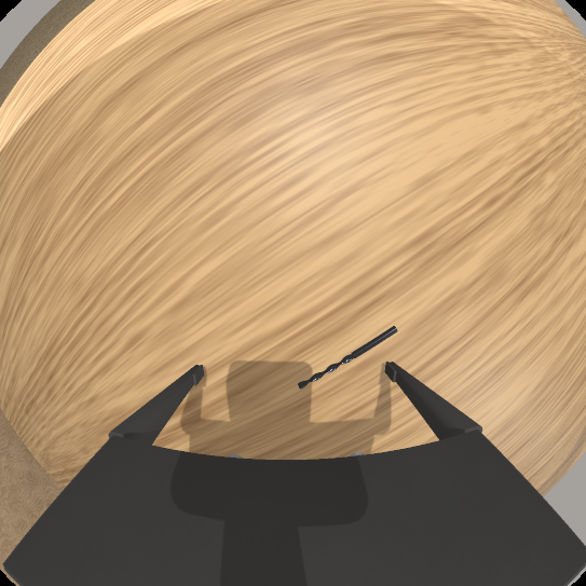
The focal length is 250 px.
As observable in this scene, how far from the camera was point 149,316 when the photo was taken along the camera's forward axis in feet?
0.458

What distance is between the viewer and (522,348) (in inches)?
5.60

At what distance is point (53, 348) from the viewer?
14.6cm

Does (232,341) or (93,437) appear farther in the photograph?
(93,437)

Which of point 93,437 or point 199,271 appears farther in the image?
point 93,437

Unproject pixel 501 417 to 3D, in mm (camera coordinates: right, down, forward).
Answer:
(194, 115, 154)

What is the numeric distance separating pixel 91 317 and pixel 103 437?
0.416ft

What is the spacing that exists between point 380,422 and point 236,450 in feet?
0.349

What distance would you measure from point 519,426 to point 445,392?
0.147 metres

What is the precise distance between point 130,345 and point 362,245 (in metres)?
0.162

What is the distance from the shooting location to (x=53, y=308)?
0.459 feet

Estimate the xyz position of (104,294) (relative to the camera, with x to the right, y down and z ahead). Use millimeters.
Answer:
(-129, 0, 137)

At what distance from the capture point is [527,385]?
0.489ft

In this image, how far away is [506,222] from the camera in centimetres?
12.6

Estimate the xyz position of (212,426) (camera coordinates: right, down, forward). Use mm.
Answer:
(-57, 95, 153)

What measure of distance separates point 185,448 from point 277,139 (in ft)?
0.738

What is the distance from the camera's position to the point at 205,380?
146 millimetres

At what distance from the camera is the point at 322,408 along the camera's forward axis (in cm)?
14.9

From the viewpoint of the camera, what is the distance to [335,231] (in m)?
0.130

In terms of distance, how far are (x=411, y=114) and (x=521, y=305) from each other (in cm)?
16.0
